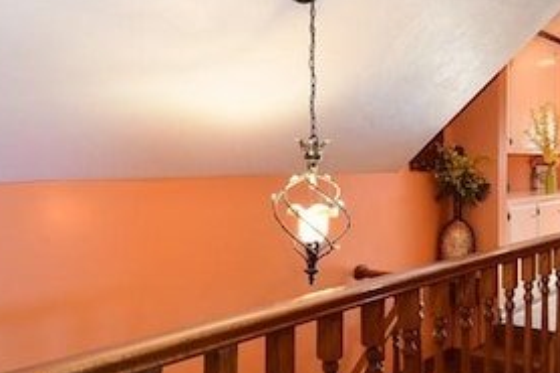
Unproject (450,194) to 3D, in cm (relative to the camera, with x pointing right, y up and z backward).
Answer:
(126, -6, -452)

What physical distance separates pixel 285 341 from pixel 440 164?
3317 millimetres

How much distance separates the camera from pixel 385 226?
13.9 ft

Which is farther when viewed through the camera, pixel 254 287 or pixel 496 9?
pixel 254 287

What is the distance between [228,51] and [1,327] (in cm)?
143

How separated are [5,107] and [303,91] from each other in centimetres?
121

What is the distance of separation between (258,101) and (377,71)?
0.61 m

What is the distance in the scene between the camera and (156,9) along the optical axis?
2257 millimetres

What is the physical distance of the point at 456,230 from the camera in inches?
177

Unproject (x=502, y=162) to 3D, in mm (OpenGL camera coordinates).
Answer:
(1631, 174, -4396)

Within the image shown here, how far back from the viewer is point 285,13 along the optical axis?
2513 millimetres

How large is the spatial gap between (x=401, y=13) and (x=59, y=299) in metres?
1.93

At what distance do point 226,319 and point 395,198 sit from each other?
318cm

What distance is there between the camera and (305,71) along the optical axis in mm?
2910

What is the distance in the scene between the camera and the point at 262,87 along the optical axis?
2915 mm

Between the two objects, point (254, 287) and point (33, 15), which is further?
point (254, 287)

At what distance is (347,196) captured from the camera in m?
4.00

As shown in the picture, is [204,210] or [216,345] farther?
[204,210]

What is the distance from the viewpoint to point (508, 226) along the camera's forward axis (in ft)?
14.7

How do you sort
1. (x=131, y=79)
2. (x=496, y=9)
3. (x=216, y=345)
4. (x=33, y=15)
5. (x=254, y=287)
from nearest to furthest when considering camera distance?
(x=216, y=345) < (x=33, y=15) < (x=131, y=79) < (x=496, y=9) < (x=254, y=287)

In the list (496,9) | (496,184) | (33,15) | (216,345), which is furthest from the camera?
(496,184)

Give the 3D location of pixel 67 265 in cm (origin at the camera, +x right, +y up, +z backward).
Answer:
(-88, -33, -302)

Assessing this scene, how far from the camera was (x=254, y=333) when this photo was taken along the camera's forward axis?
133 centimetres
